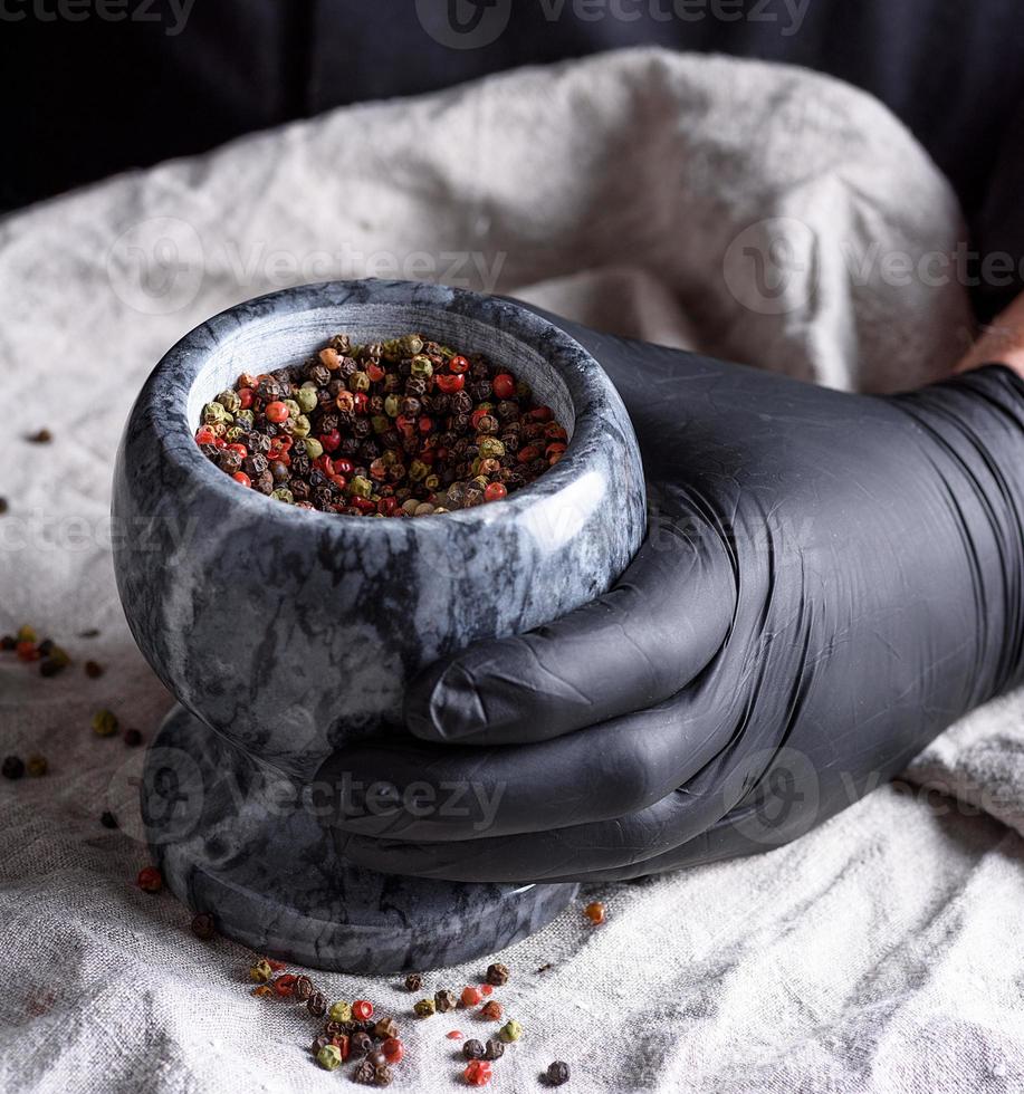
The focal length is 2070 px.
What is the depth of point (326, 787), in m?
0.416
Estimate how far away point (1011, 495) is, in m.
0.523
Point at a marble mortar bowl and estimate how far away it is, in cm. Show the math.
Position in the image: (354, 579)
Opposite edges: (131, 620), (627, 419)
Size in the image = sqrt((627 - 131)^2 + (620 - 419)^2) = 535 px
Real size ≈ 10.6 cm
Depth = focal length * real size / size in the image = 2070 * 10.6 / 535 = 41.0 cm
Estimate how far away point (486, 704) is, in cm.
40.3
